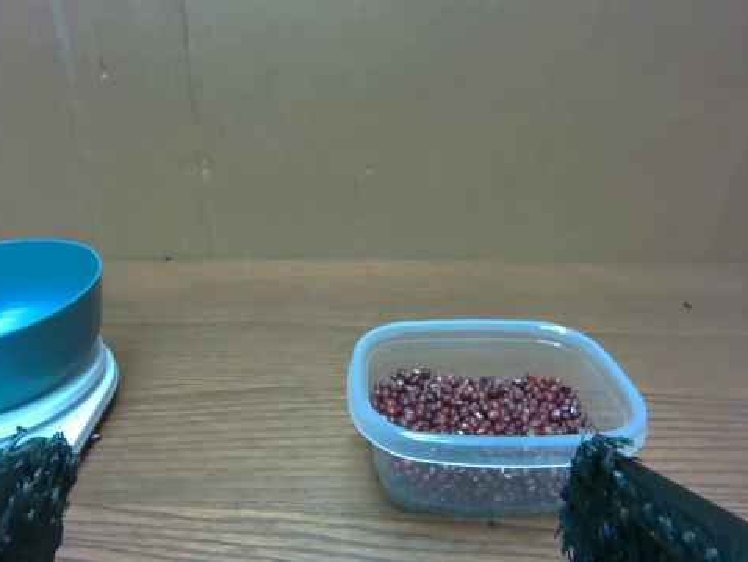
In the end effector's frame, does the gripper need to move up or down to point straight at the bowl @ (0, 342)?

down

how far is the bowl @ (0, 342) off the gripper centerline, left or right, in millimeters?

left 188 millimetres

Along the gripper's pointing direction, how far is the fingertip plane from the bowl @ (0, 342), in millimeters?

approximately 177 millimetres

